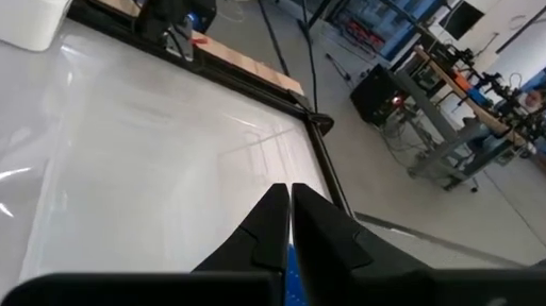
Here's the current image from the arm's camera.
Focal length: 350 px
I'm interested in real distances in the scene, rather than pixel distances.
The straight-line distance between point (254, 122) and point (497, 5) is 475 cm.
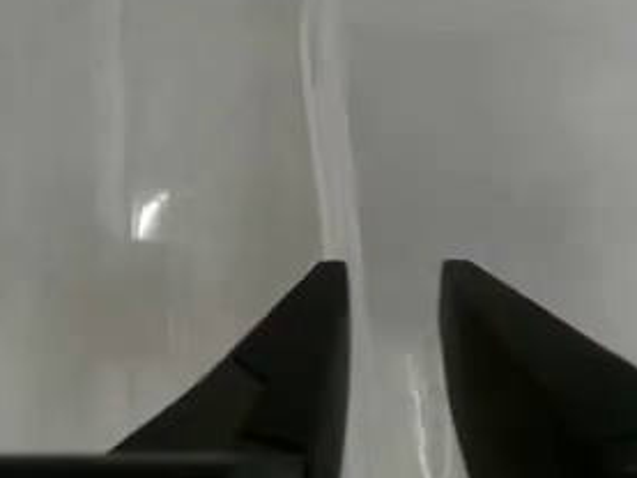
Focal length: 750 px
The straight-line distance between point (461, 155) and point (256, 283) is 7 cm.
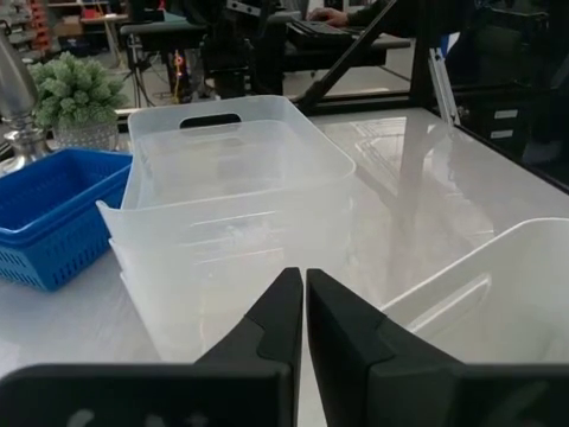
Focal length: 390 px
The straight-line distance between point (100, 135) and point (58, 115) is 6 cm.
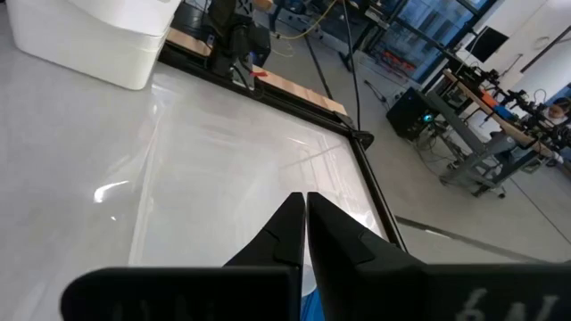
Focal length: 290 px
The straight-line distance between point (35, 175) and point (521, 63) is 461 cm.
